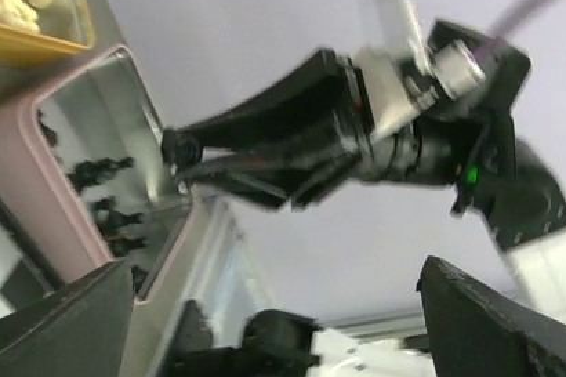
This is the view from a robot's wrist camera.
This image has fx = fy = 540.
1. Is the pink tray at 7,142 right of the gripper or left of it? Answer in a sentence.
It's left for the pink tray at 7,142.
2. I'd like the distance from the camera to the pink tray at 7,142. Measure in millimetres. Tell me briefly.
Approximately 365 mm.
